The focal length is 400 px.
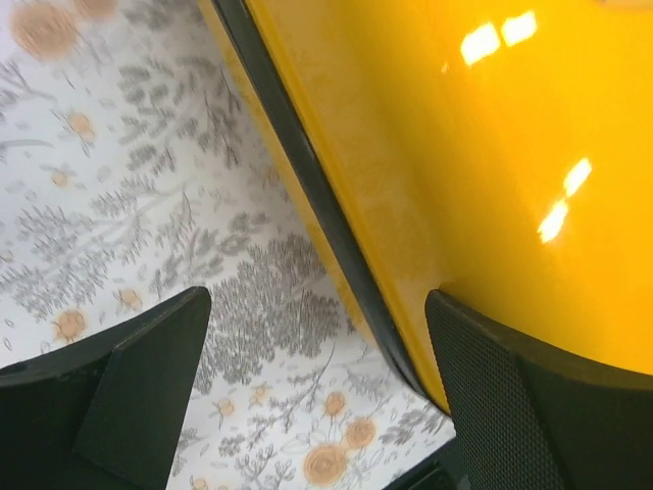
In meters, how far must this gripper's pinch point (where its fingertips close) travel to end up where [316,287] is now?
0.19

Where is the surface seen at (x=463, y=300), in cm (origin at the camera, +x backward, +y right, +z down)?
(-13.0, 4.7, 1.7)

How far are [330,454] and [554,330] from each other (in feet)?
0.93

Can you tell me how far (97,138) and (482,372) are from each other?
301mm

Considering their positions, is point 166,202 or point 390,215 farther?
point 166,202

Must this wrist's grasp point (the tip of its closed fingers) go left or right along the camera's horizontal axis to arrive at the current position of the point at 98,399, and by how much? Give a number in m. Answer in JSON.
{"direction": "left", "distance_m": 0.041}

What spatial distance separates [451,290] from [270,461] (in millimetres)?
278

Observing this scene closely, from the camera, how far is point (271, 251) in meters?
0.33

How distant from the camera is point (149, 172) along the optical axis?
301mm

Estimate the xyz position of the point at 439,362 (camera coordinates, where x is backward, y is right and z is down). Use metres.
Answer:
(-0.133, 0.040, 0.038)

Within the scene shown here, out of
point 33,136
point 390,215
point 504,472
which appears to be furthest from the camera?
point 33,136

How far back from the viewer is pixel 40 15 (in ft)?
0.91

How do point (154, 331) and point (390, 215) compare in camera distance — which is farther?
point (390, 215)

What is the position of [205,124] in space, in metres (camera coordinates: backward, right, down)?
(-0.308, -0.087, -0.096)

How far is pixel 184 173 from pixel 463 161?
0.24 metres

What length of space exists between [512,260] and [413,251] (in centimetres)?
3.4

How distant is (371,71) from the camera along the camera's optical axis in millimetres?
113

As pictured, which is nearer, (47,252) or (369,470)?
(47,252)

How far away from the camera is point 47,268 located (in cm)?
28.9

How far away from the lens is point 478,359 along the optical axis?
0.10m

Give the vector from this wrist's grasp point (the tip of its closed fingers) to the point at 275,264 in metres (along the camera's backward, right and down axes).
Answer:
(-0.180, -0.034, -0.005)

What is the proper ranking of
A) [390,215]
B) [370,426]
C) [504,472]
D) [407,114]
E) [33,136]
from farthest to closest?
[370,426]
[33,136]
[390,215]
[407,114]
[504,472]

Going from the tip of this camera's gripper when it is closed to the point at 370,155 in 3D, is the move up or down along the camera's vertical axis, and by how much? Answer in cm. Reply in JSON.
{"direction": "up", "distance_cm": 4.9}

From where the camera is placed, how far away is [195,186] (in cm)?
31.0

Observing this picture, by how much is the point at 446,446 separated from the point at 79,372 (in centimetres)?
39.0

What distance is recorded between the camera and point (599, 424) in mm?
57

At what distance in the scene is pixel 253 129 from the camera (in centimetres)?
31.8
